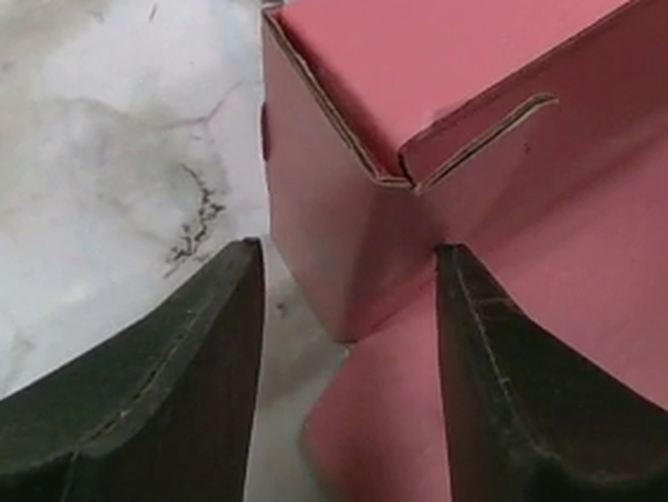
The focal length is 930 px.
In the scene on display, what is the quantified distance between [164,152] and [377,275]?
55 millimetres

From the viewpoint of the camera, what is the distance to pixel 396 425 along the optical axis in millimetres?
167

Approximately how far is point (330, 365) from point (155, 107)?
60mm

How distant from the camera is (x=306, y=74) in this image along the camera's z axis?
109 millimetres

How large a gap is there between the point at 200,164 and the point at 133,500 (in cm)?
10.7

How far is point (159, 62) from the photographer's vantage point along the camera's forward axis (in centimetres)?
18.4

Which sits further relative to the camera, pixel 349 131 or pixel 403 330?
pixel 403 330

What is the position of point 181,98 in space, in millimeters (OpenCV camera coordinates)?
(-30, -30, 182)

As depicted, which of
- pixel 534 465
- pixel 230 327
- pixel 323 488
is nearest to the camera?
pixel 534 465

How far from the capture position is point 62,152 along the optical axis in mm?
177

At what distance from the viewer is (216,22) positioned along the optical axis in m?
0.187

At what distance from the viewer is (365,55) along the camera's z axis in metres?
0.108

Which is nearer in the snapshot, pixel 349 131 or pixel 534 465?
pixel 534 465

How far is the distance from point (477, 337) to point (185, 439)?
32 millimetres

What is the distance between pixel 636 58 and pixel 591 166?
0.027 meters

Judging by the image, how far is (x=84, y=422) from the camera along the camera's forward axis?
0.082m

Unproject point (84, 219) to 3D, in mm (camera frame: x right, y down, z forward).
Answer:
(-46, -6, 175)

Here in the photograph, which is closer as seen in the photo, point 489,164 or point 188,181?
point 489,164

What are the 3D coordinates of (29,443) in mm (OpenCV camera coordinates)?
(-24, 15, 76)

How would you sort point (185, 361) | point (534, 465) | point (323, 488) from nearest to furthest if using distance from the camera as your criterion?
point (534, 465) < point (185, 361) < point (323, 488)

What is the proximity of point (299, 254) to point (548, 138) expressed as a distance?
0.058 meters

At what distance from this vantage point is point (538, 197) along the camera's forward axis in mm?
180

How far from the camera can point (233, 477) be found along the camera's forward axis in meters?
0.125
